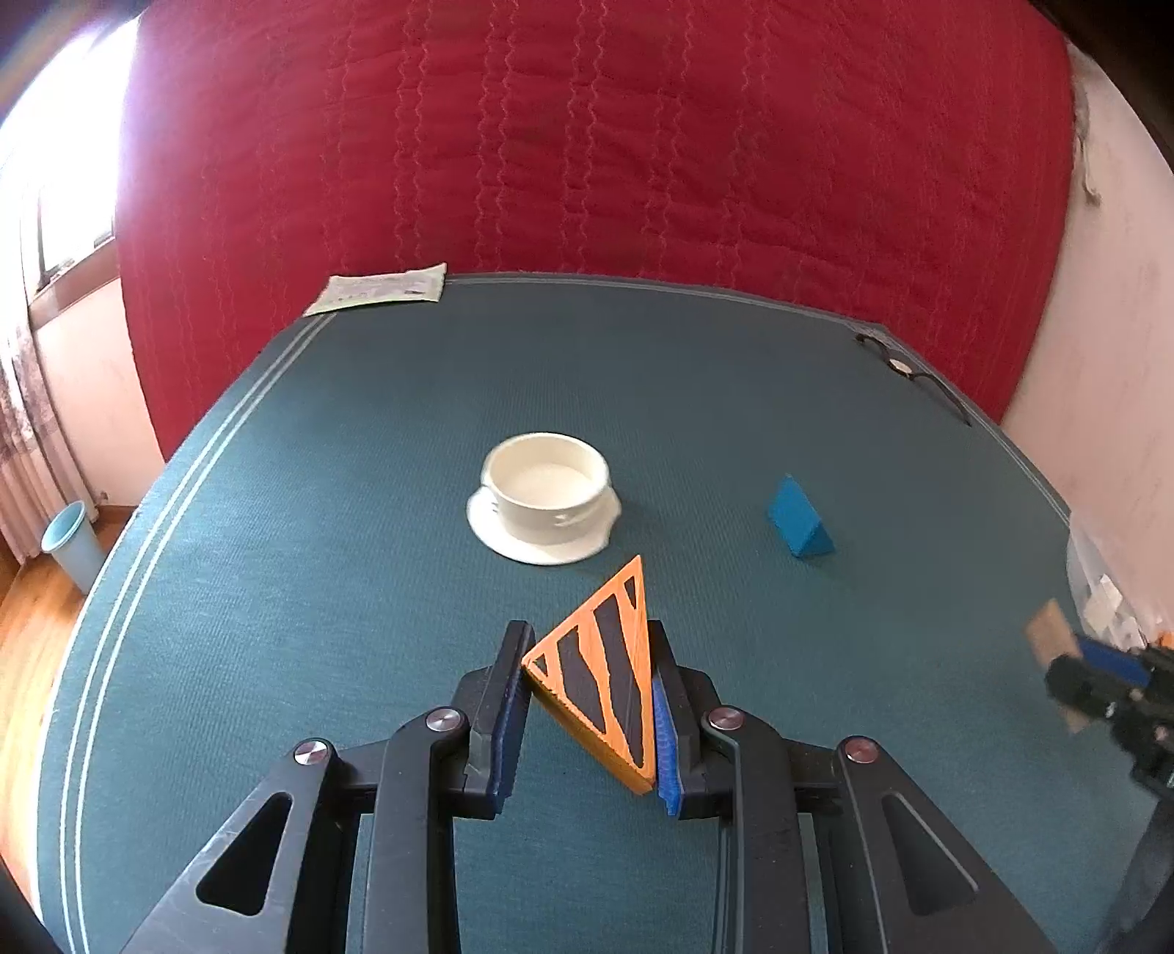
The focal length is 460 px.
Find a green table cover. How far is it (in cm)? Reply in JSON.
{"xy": [367, 588], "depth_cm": 16.1}
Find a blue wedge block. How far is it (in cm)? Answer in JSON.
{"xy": [800, 519], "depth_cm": 18.8}
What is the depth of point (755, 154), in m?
0.400
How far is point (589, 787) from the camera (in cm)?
12.0
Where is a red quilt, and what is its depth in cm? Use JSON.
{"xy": [588, 147], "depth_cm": 39.5}
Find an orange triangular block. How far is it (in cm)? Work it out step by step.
Pixel: (602, 668)
Endpoints: (534, 686), (651, 674)
Span in the image = sqrt((651 - 534)**2 + (686 - 674)**2) = 118 px
True span ~ 2.6 cm
Distance = focal length * true span / span in the image = 460 * 2.6 / 118 = 10.1 cm
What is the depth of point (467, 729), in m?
0.078
